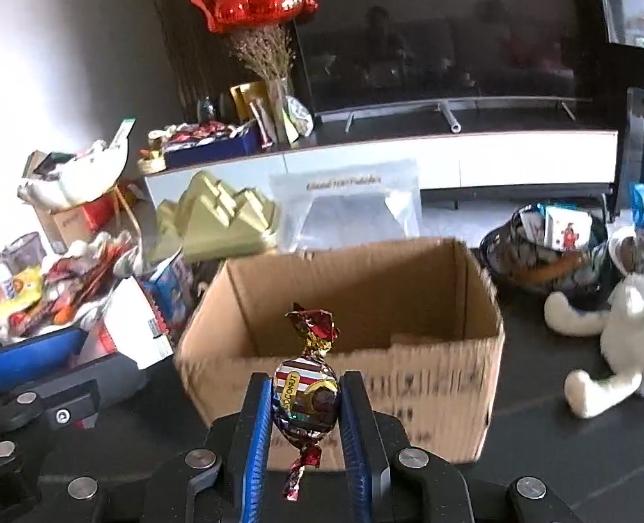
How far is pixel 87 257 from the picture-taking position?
58.1 centimetres

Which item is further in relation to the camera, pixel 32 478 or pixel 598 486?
pixel 598 486

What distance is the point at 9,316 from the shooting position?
46.6 centimetres

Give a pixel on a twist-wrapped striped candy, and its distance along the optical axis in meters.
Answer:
(306, 393), 0.112 meters

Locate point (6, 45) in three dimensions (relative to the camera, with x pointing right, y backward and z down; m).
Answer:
(-1.945, -1.581, -1.389)

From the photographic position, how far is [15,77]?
5.634 feet

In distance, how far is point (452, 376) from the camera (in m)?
0.242

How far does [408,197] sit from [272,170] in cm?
103.1

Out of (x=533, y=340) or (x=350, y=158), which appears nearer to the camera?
(x=533, y=340)

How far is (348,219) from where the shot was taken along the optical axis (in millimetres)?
534

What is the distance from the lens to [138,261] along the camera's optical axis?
0.525 m

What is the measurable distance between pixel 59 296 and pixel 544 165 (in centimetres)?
150.1

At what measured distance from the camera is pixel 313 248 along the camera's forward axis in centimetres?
55.9

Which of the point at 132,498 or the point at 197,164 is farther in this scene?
the point at 197,164

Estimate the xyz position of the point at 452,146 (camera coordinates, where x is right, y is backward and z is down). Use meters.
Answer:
(0.462, -1.301, -0.407)

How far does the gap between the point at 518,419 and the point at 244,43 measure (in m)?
1.553

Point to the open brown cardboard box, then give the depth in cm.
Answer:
[427,381], 24.6 cm

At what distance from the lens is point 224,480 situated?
0.072 metres

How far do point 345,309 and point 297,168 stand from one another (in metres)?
1.124
